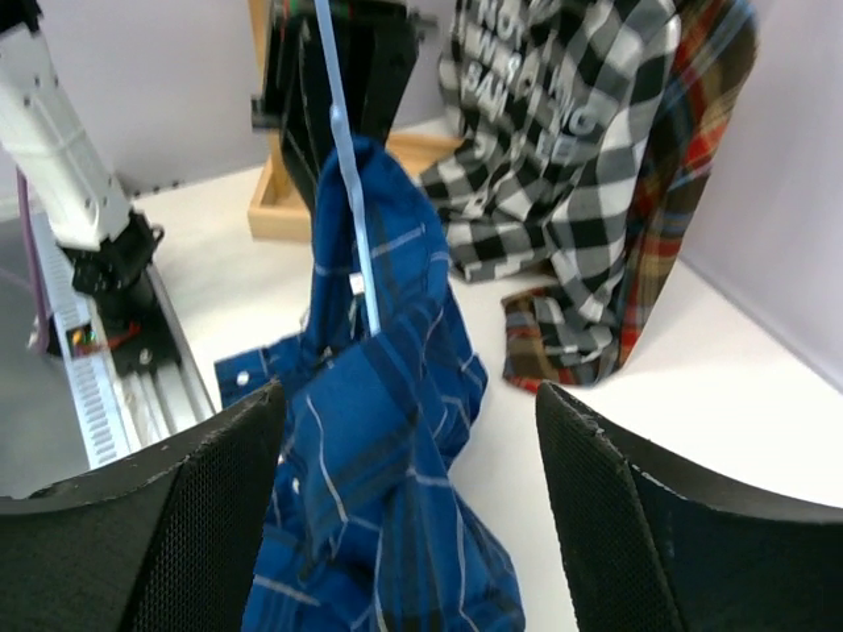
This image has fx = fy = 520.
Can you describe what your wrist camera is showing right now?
Several pieces of cloth are on or above a pale surface, with the dark fingers of my gripper at the bottom edge. A crumpled blue cloth with light lines is in front of me, and black-and-white and red checked fabric hangs further back. Other robot-like equipment is visible at the upper left, along with a light wooden piece behind it.
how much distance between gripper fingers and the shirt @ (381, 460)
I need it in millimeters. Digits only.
44
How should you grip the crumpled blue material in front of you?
Pinch a raised fold gently.
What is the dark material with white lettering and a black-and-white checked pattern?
It is a piece of patterned fabric, bunched up and hanging in folds.
